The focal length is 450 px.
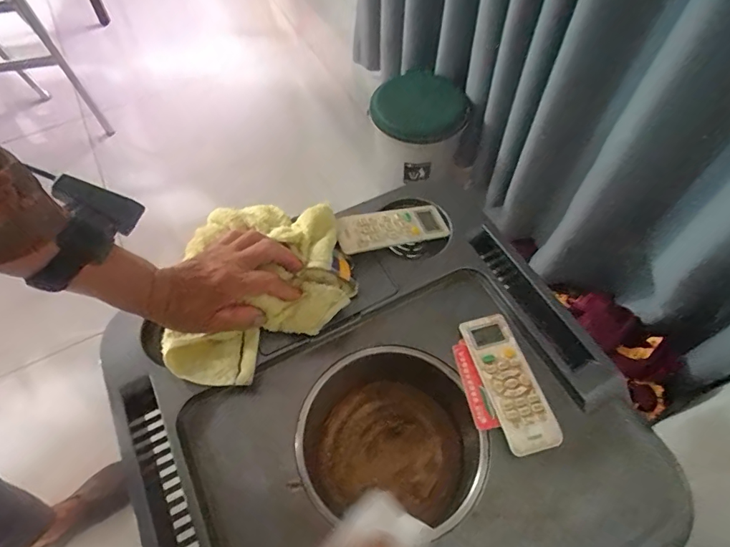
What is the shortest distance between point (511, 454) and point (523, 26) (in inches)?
32.61

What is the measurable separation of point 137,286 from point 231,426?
0.505 ft

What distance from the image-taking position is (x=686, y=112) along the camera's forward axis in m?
0.413

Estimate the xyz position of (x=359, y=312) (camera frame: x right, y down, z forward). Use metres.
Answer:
(-0.005, 0.042, 0.478)

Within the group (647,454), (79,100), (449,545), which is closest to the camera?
(449,545)

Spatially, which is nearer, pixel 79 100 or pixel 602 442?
pixel 602 442

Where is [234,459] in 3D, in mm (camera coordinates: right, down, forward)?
(-118, 169, 406)

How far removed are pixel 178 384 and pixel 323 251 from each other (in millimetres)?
193

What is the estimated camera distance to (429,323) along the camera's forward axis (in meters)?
0.479

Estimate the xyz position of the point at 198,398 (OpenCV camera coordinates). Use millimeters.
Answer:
(-159, 119, 427)

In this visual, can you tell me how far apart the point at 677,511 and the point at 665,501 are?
0.011 meters

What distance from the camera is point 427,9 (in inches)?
42.04

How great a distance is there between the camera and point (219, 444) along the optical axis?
1.346 ft

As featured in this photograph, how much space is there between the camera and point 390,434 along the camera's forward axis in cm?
49.7

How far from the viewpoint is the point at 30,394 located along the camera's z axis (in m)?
1.644

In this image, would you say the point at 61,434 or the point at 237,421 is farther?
the point at 61,434

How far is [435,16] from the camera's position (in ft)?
3.480

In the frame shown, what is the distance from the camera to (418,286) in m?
0.497

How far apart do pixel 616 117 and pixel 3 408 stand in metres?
2.050

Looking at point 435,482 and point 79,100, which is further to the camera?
point 79,100

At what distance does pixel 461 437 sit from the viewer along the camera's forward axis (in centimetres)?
47.7

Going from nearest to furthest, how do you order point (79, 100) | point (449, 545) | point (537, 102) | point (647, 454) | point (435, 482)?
point (449, 545), point (647, 454), point (435, 482), point (537, 102), point (79, 100)

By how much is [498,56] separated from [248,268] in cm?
87.3
